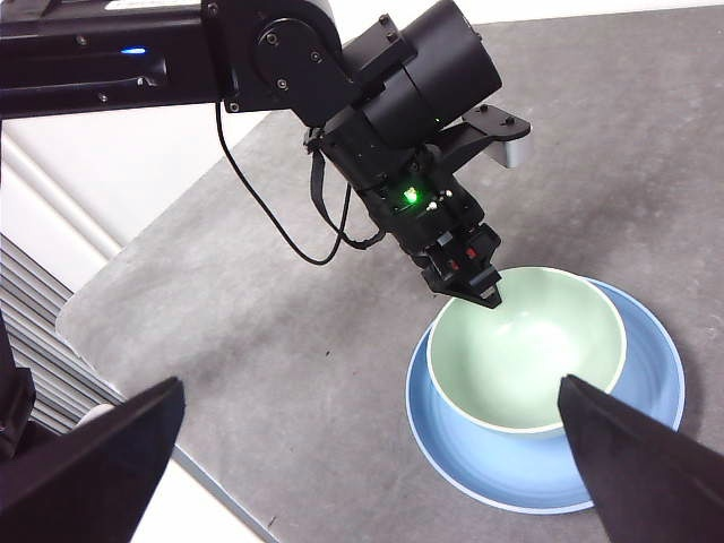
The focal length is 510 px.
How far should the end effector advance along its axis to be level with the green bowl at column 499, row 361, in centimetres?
25.9 cm.
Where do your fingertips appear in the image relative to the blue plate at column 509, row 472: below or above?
Above.
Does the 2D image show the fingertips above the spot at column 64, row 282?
No.
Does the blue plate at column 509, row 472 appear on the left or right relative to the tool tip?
Right.
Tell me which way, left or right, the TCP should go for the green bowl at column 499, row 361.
Right.
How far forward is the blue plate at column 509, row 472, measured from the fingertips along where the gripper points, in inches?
7.2 in.
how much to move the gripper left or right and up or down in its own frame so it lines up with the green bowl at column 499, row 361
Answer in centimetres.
Right 10.5 cm and down 14.9 cm.
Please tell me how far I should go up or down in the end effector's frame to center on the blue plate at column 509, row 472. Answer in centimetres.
Down 19.5 cm.
